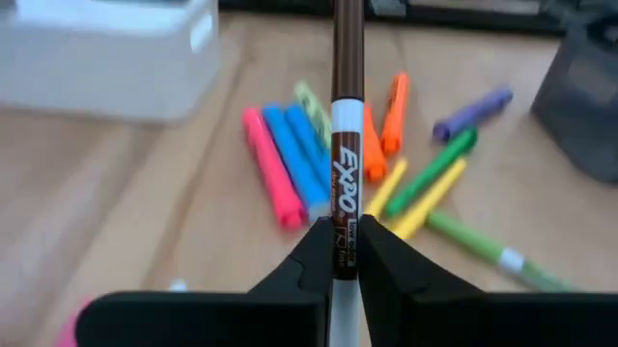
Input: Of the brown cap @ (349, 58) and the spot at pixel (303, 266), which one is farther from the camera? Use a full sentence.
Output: Comparing how far the spot at pixel (303, 266) and the brown cap @ (349, 58) are from the camera, the farther is the brown cap @ (349, 58).
